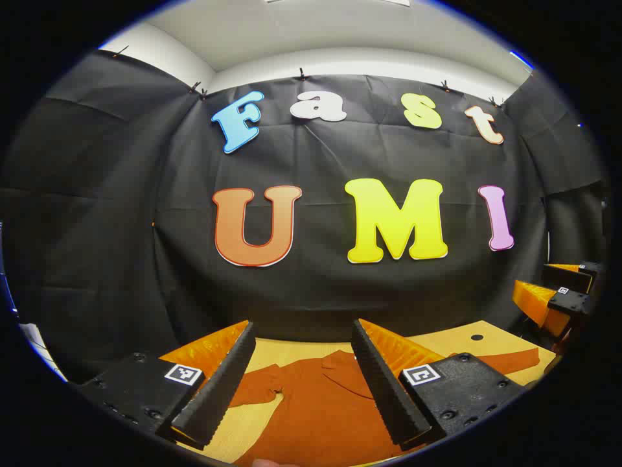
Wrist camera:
Q1. depth of the spot at pixel x=276, y=93
A1. 0.747m

Q2. What's the distance from my viewpoint to the spot at pixel x=457, y=307?
A2. 0.614m

Q3. Could you work out the distance between the spot at pixel x=411, y=97 and the spot at pixel x=276, y=93?
A3. 0.638m

Q4. camera to the spot at pixel x=296, y=104 distance pls
A4. 0.717m

Q5. From the camera, how far is the spot at pixel x=352, y=110?
A5. 0.705m

Q6. Please estimate how far the spot at pixel x=296, y=104 lies from the spot at pixel x=262, y=211.
A6. 0.544m

